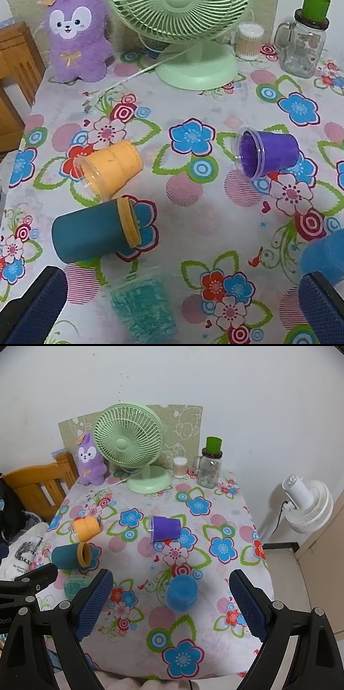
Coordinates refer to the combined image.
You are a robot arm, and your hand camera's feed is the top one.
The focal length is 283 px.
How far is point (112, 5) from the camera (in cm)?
36.3
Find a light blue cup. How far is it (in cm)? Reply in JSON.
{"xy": [333, 253], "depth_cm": 27.7}
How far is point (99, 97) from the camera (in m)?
0.524
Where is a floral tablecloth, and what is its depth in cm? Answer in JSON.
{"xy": [211, 208], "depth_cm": 39.8}
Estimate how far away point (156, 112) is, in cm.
49.6
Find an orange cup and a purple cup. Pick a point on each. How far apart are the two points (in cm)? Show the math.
Orange cup: at (110, 169), depth ≈ 36.8 cm
Purple cup: at (266, 153), depth ≈ 36.4 cm
Gap in the image plane ≈ 20.8 cm
Depth gap = 36.8 - 36.4 = 0.4 cm
Straight-line distance = √(gap in the image plane² + depth gap²) = √(20.8² + 0.4²) = 20.8 cm
